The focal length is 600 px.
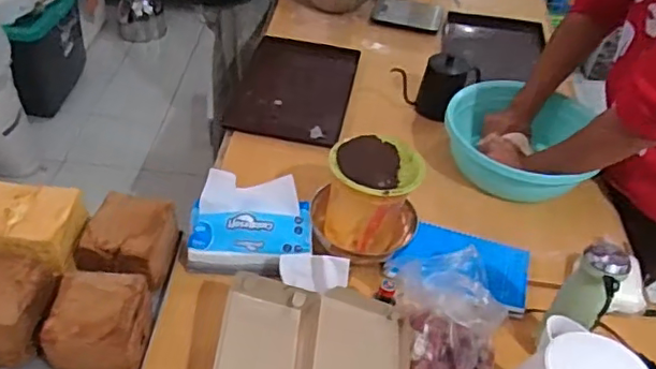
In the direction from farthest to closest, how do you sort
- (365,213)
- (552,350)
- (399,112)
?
(399,112) → (365,213) → (552,350)

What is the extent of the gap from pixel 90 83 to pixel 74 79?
0.224 ft

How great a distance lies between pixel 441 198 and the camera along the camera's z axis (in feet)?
3.657

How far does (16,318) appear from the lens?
708 mm

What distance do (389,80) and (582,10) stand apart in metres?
0.391

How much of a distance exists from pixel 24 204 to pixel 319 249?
0.439m

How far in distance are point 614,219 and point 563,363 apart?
1.697ft

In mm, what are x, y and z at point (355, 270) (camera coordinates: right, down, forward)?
(43, 136, 953)

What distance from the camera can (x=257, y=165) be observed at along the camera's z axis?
1.093 metres

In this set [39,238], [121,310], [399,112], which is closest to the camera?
[121,310]

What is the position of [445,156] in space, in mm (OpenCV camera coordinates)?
(219, -53, 1175)

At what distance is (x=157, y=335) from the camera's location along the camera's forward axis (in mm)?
805

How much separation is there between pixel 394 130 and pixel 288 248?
425 mm

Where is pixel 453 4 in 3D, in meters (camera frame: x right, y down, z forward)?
(0.315, -0.457, 1.602)

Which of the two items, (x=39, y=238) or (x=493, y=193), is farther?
(x=493, y=193)

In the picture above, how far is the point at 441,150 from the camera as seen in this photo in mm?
1183

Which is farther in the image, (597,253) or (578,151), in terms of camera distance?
(578,151)

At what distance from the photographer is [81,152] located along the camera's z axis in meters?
2.162

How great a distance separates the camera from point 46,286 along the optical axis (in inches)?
30.32

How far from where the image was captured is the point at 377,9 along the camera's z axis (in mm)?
1564

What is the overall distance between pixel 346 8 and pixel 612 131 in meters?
0.730

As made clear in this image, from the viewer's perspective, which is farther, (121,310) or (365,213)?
(365,213)

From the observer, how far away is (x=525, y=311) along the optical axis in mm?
883
